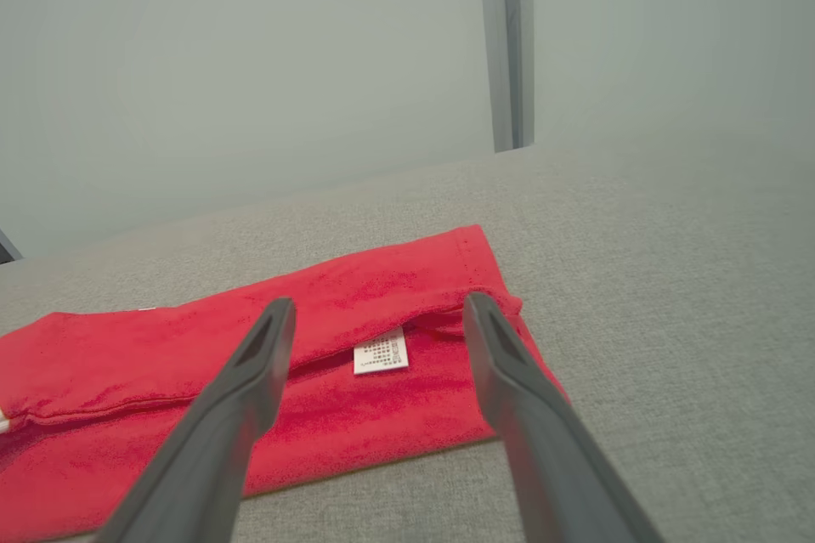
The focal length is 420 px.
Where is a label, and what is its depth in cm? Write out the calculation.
Pixel: (382, 352)
Opposite edges: (353, 356), (405, 347)
Apparent size = √((405 − 353)² + (356 − 347)²) = 53 px
Actual size ≈ 2.5 cm
Depth = focal length × actual size / apparent size = 420 × 2.5 / 53 = 19.8 cm
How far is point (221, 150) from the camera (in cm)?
70.6
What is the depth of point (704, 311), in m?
0.198
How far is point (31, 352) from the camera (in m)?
0.249
